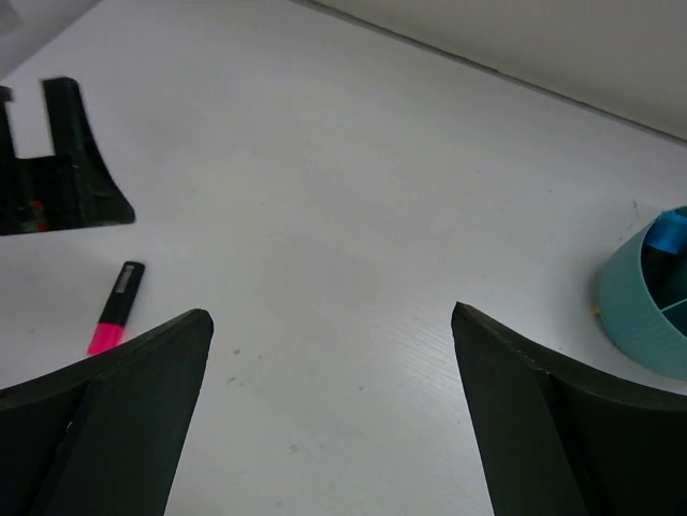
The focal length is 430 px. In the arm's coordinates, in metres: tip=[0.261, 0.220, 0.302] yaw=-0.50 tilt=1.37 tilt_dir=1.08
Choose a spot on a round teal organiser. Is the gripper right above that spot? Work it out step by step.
Round teal organiser: pixel (649, 333)
Going straight down, the gripper lands at: (348, 425)
Offset right in the image ≈ 0.258 m
Offset up in the image ≈ 0.060 m
Image right, in the arm's axes = (cos(yaw), sin(yaw)) = (cos(-0.50), sin(-0.50)) = (0.878, -0.479)
Image up, in the arm's axes = (-sin(yaw), cos(yaw)) = (0.479, 0.878)
Move = offset right × image right + offset up × image up = 0.258 × (0.878, -0.479) + 0.060 × (0.479, 0.878) = (0.255, -0.071) m
Target = tip + move = (0.261, 0.220) + (0.255, -0.071) = (0.516, 0.149) m
Length of the move = √(0.255² + (-0.071)²) = 0.265 m
Lined up (within 0.02 m)? 0.265 ≥ 0.02, so no
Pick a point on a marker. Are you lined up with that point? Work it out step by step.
Marker: pixel (108, 332)
Going straight down, the gripper lands at: (348, 425)
Offset right in the image ≈ -0.240 m
Offset up in the image ≈ 0.084 m
Image right, in the arm's axes = (cos(yaw), sin(yaw)) = (cos(-0.50), sin(-0.50)) = (0.878, -0.479)
Image up, in the arm's axes = (-sin(yaw), cos(yaw)) = (0.479, 0.878)
Move = offset right × image right + offset up × image up = -0.240 × (0.878, -0.479) + 0.084 × (0.479, 0.878) = (-0.170, 0.189) m
Target = tip + move = (0.261, 0.220) + (-0.170, 0.189) = (0.091, 0.409) m
Length of the move = √((-0.170)² + 0.189²) = 0.254 m
Lined up (within 0.02 m)? 0.254 ≥ 0.02, so no
